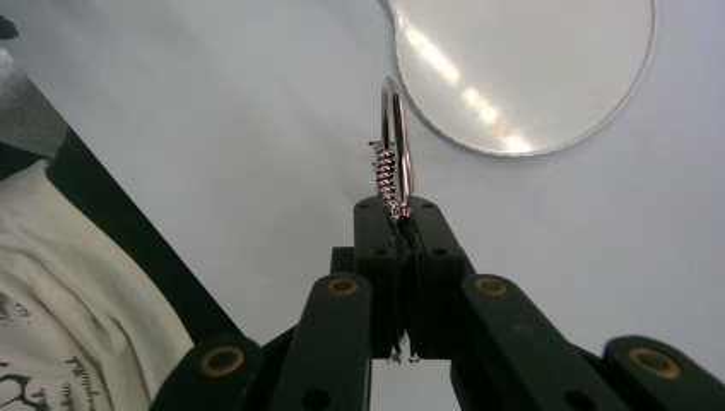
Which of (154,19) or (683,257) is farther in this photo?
(154,19)

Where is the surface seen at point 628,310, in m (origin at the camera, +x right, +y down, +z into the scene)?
(0.196, 0.078, 0.271)

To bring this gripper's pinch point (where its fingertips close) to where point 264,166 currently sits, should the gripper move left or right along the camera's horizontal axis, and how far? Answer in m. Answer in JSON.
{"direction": "left", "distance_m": 0.088}

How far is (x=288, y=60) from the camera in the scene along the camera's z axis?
0.288m

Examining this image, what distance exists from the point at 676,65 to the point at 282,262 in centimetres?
31.6

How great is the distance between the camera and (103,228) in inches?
15.84

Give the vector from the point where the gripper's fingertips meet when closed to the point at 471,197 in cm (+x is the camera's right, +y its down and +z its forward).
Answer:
(7.3, -1.2, 16.6)

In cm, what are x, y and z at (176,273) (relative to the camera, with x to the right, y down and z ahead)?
(-19.7, 7.3, 39.5)

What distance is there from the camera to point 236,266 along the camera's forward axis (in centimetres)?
31.2

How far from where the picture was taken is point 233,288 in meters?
0.314

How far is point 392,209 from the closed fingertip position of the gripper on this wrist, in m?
0.007

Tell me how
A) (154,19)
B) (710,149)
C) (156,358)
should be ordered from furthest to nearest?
(156,358), (154,19), (710,149)

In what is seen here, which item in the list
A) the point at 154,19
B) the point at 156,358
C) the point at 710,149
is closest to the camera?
the point at 710,149

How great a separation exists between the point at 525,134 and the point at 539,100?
0.024 metres

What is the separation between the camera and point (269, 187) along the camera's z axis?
0.301 metres

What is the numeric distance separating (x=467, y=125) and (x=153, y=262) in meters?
0.356

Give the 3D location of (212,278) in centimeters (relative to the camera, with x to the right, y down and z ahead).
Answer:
(-12.7, 6.2, 31.5)

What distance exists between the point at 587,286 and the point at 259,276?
0.255 m

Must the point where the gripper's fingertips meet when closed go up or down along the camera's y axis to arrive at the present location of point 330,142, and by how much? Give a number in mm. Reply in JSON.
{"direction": "up", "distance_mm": 55}

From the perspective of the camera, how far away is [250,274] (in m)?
0.311

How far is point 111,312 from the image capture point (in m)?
0.383

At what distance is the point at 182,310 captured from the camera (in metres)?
0.400

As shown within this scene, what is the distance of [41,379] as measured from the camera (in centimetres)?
34.3

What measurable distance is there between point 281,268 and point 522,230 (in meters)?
0.191

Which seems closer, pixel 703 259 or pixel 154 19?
pixel 703 259

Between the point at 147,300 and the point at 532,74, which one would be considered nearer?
the point at 532,74

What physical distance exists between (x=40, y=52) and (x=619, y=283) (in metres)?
0.504
